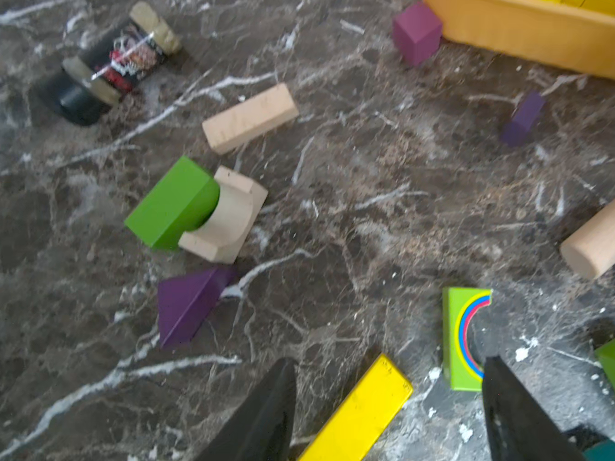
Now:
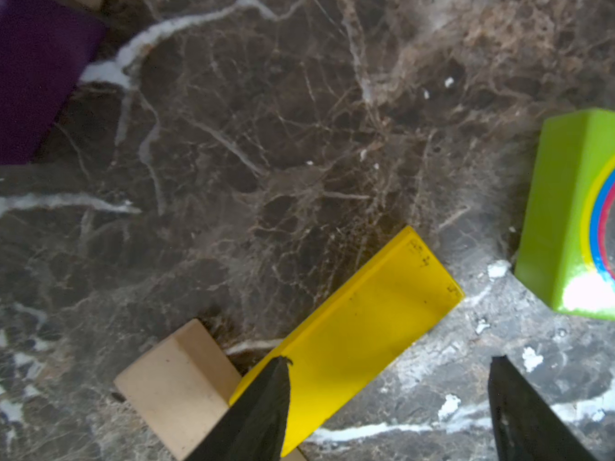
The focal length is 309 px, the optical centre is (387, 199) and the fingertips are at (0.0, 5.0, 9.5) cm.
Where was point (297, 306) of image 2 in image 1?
[324, 410]
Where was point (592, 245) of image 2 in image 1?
[462, 352]
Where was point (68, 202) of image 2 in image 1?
[205, 360]
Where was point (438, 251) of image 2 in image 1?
[400, 366]
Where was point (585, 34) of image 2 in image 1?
[454, 245]
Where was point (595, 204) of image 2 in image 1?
[459, 331]
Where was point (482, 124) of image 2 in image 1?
[413, 293]
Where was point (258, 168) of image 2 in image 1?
[303, 330]
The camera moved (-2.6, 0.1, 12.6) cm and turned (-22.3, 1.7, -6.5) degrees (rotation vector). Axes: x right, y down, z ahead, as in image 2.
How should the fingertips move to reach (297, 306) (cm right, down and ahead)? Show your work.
In image 1: (324, 410)
Lens distortion: small, but non-square pixels can throw off triangulation
Estimated depth ≈ 12.3 cm
Right of the camera ≈ -3.6 cm
Down from the camera ≈ 4.0 cm
From the fingertips = (right, down, depth) − fingertips = (-3.6, 4.0, 12.3) − (0.0, 5.0, 9.5) = (-3.6, -1.0, 2.8) cm
Between the fingers? no
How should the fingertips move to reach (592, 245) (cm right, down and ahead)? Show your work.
In image 1: (462, 352)
Lens distortion: small
Without the rotation = (462, 352) rotated by (22.3, -1.7, 6.5) degrees = (436, 227)
Disparity in x = 436 − 592 = -156 px
Pixels from centre = 436 − 387 = 49 px
Depth = (focal length × move right − pixels from centre × move ahead) ÷ disparity = (309 × (-2.6) − 49 × 12.6) ÷ (-156) = (-803.4 − 617.4) ÷ (-156) = -1420.8 ÷ (-156) = 9.1 cm
Right of the camera = (x − centre x) × depth ÷ focal length = (592 − 387) × 9.1 ÷ 309 = 6.0 cm
Down from the camera = (y − centre y) × depth ÷ focal length = (245 − 199) × 9.1 ÷ 309 = 1.4 cm
From the fingertips = (right, down, depth) − fingertips = (6.0, 1.4, 9.1) − (0.0, 5.0, 9.5) = (6.0, -3.6, -0.4) cm
Between the fingers? no
